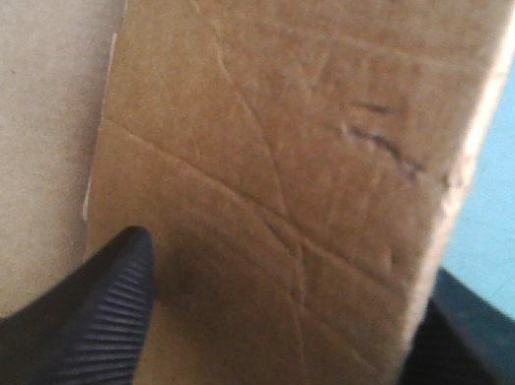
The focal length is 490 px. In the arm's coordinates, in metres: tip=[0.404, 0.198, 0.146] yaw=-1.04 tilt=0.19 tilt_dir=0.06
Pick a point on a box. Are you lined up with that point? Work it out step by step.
Box: pixel (319, 119)
Going straight down, the gripper lands at: (263, 263)
Offset right in the picture ≈ 0.009 m
Offset up in the picture ≈ 0.040 m
Picture right, in the arm's axes = (cos(yaw), sin(yaw)) = (cos(-1.04), sin(-1.04)) = (0.506, -0.862)
Picture up, in the arm's axes = (-sin(yaw), cos(yaw)) = (0.862, 0.506)
Move = offset right × picture right + offset up × picture up = 0.009 × (0.506, -0.862) + 0.040 × (0.862, 0.506) = (0.039, 0.012) m
New position = tip + move = (0.404, 0.198) + (0.039, 0.012) = (0.443, 0.210) m
Distance to move = √(0.039² + 0.012²) = 0.041 m
Lined up (within 0.02 m)? 0.041 ≥ 0.02, so no
